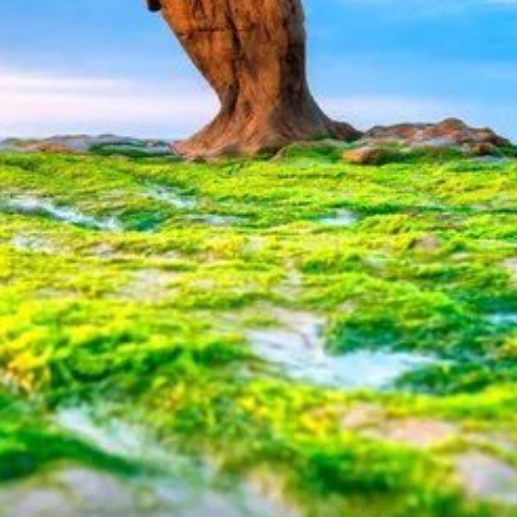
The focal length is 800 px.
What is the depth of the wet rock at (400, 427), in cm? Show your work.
Endpoints: (343, 414), (453, 439)
Actual span: about 37.0 cm
Span in pixels = sqrt((453 - 343)^2 + (439 - 414)^2) = 113 px
Distance from the camera = focal length * actual span / span in pixels = 800 * 37.0 / 113 = 261.9 cm
